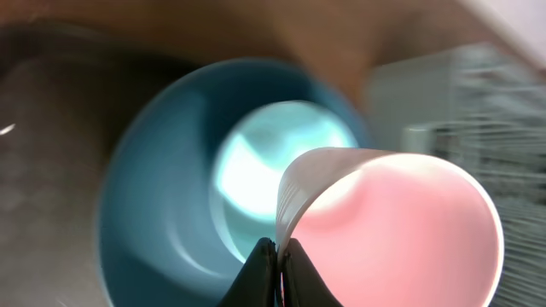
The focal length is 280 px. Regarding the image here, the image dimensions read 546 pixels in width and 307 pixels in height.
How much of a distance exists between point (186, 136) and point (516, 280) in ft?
1.772

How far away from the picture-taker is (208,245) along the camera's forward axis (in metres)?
0.207

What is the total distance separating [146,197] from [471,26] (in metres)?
0.522

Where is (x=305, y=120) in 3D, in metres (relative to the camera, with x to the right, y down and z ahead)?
(0.024, -0.027, 0.220)

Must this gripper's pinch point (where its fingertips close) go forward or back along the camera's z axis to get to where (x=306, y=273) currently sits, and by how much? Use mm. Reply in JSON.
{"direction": "back", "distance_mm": 28}

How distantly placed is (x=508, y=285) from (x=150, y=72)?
56.3 centimetres

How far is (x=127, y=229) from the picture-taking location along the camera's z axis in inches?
6.23

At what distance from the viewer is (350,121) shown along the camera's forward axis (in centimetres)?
22.4

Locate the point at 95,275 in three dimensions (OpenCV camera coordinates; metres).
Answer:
(-0.113, 0.076, 0.172)

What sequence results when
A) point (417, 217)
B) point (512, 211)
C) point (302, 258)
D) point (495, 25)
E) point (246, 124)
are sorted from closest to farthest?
point (302, 258) → point (417, 217) → point (246, 124) → point (512, 211) → point (495, 25)

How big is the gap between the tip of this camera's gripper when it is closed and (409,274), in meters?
0.080

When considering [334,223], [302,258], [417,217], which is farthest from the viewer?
[334,223]

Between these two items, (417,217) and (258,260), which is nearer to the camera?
(258,260)

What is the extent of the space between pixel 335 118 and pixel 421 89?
0.318 feet

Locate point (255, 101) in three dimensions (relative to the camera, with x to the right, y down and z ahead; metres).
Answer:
(-0.015, -0.039, 0.205)

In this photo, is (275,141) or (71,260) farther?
(275,141)

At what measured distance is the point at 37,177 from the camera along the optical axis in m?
0.157

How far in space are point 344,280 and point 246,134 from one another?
4.80 inches

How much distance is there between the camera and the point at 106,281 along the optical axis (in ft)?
0.431

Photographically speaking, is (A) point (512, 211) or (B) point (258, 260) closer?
(B) point (258, 260)

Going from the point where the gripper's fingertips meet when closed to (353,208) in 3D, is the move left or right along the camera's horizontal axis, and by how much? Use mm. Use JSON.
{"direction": "right", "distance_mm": 46}

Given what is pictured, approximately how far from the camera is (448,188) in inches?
4.74

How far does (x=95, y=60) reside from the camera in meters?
0.171

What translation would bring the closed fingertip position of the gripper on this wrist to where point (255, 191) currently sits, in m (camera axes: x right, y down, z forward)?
(-0.015, -0.004, 0.129)

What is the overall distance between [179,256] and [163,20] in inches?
6.54

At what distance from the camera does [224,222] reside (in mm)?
211

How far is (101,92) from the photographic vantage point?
17.3 centimetres
